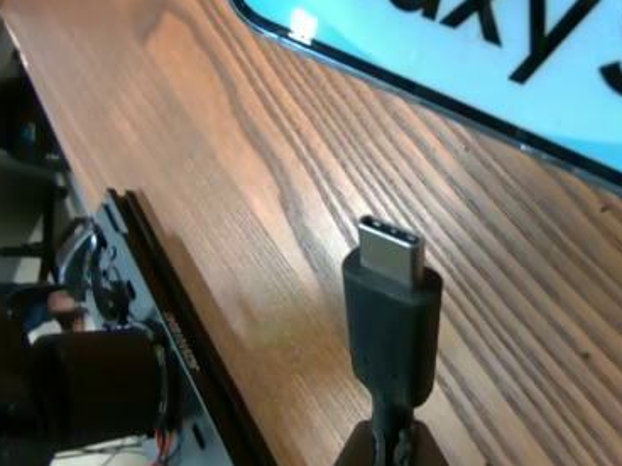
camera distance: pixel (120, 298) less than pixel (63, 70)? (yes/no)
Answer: yes
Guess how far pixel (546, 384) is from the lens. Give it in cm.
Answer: It's roughly 19.1cm from the lens.
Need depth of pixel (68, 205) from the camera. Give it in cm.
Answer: 239.6cm.
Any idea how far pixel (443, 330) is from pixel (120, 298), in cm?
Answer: It comes to 22.4cm.
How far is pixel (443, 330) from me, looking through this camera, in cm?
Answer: Maybe 22.5cm.
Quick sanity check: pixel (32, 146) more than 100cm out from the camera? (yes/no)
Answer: yes
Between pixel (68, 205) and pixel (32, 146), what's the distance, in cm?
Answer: approx 41.0cm
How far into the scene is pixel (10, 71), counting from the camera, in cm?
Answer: About 198.5cm.
